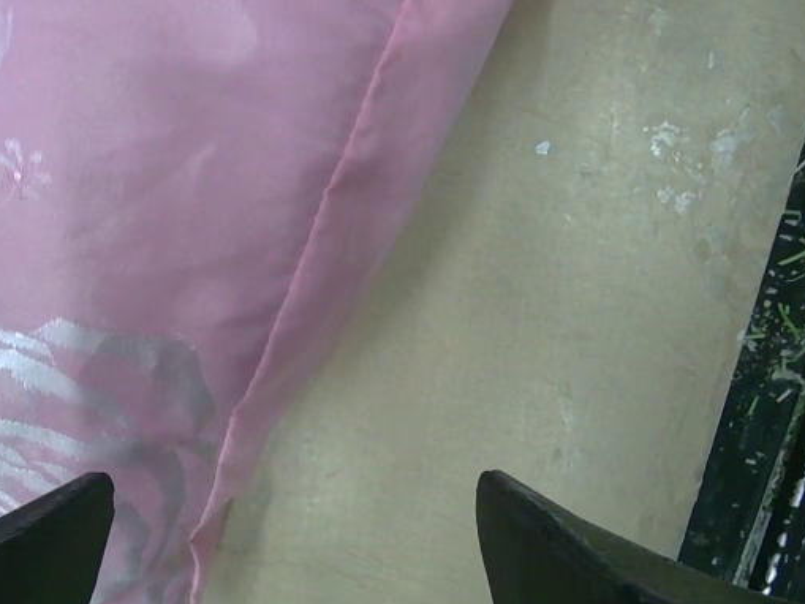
**Question:** Does the pink cloth at (106,218) lie on the left-hand or right-hand side of the gripper?
**Answer:** left

**Question:** Would the hand remain short of the pink cloth at (106,218) following a 20 mm forward move along its axis?
**Answer:** yes

